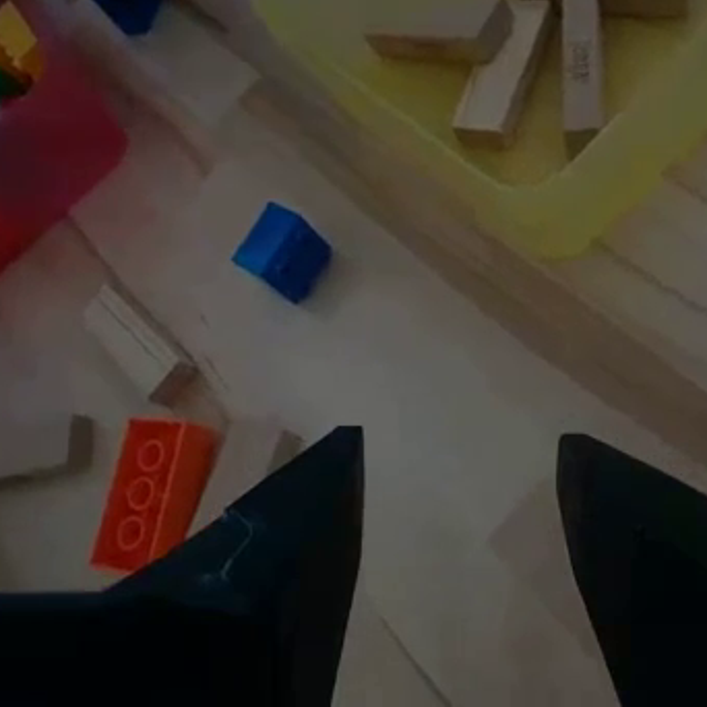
**Question:** Euclidean distance to the gripper's fingertips: which is smaller, that of the red block at x=166, y=457 or that of the yellow tray at x=685, y=65? Name the object.
A: the yellow tray B: the red block
**Answer:** A

**Question:** Seen from the wrist camera, is moving the red block at x=166, y=457 toward the blue block at x=282, y=253 a move to the right or to the left?
A: right B: left
**Answer:** A

**Question:** For reaching the blue block at x=282, y=253, does the red block at x=166, y=457 go up or down in the picture?
A: down B: up
**Answer:** B

